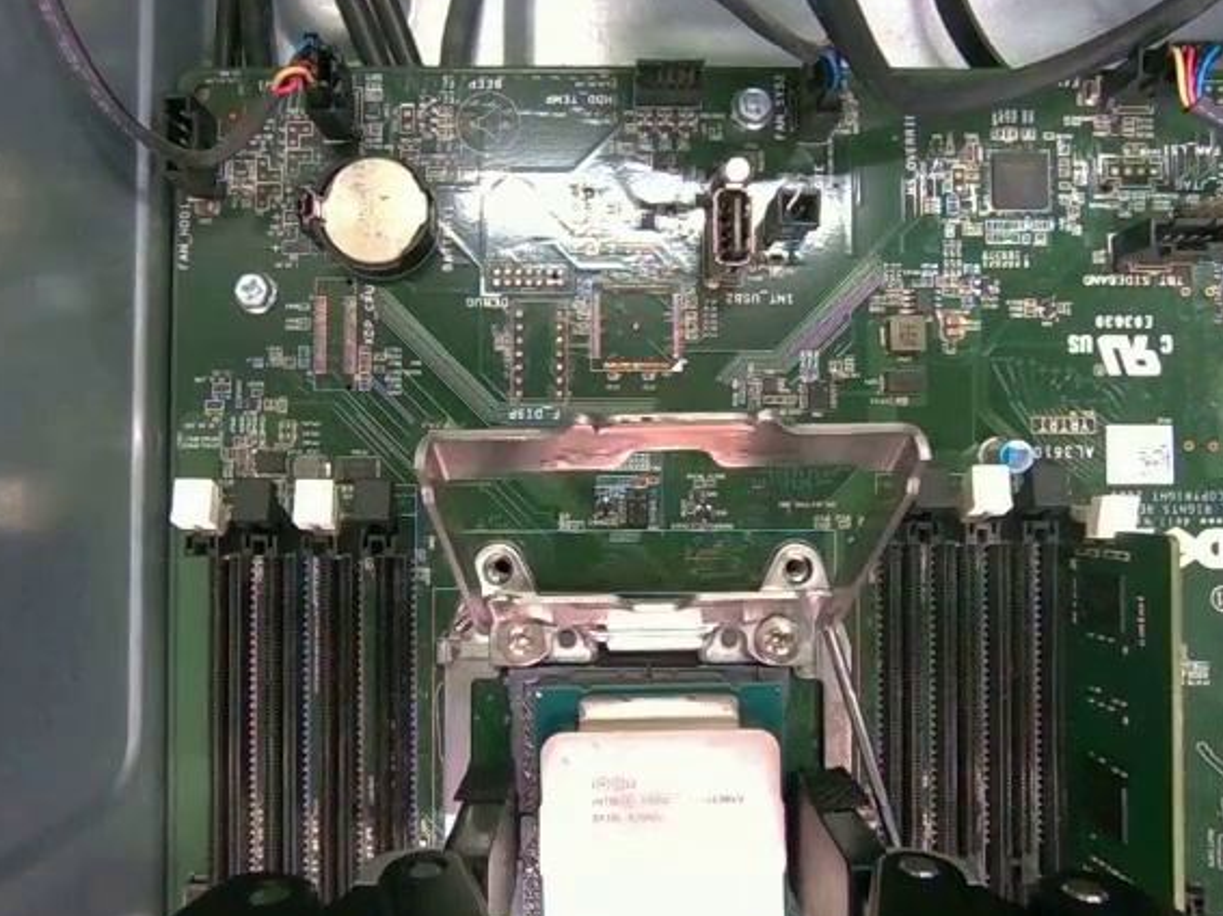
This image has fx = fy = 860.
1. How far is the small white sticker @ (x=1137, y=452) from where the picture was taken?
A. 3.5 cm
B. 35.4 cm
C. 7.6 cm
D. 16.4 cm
D. 16.4 cm
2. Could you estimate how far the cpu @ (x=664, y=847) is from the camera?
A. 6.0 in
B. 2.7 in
A. 6.0 in
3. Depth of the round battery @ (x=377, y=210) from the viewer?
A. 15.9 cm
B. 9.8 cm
A. 15.9 cm
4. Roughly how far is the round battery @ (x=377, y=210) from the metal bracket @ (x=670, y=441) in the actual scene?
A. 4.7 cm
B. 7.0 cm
B. 7.0 cm
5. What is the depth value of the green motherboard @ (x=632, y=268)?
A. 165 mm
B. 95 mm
A. 165 mm
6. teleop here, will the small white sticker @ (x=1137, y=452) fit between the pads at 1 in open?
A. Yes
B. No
A. Yes
